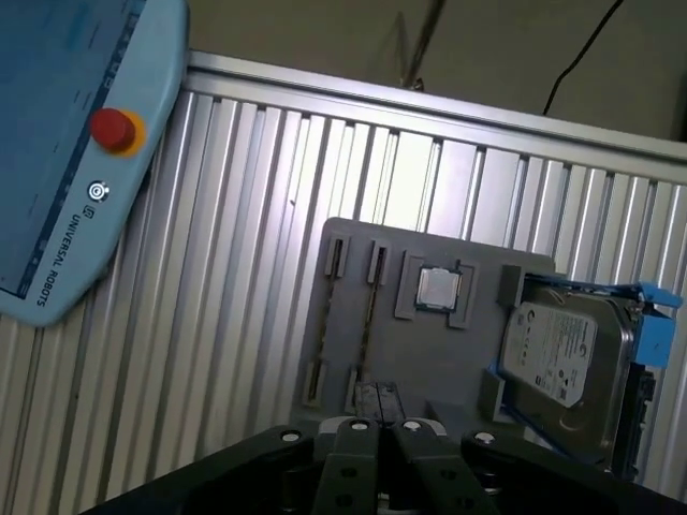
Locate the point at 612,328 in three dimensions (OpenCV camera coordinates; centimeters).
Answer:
(15.1, 3.8, 23.6)

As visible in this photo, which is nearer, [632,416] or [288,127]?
[632,416]

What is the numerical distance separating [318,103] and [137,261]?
21.0cm

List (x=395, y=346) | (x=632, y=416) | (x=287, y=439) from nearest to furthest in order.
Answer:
(x=287, y=439), (x=632, y=416), (x=395, y=346)

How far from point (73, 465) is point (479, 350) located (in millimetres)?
373

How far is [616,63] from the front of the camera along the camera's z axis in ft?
3.062

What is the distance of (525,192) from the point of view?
0.374 m

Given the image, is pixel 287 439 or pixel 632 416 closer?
pixel 287 439

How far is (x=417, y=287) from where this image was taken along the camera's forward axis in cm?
35.7

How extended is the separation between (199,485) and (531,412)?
279 millimetres

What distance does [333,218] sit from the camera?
0.366 m

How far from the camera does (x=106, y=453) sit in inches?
14.76

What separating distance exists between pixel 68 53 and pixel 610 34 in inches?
41.90

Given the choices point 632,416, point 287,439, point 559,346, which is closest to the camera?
point 287,439

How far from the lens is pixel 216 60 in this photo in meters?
0.367

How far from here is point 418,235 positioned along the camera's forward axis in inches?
14.42

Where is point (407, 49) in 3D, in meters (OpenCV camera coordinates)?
(0.133, -0.445, 0.885)

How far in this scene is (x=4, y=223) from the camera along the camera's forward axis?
0.336m

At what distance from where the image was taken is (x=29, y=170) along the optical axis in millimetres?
335

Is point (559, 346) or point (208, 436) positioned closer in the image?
point (559, 346)

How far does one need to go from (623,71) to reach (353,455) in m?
1.142

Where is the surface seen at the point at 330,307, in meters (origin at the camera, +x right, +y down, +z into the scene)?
(-0.012, 0.039, 0.365)

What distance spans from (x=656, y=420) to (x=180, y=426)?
427 millimetres
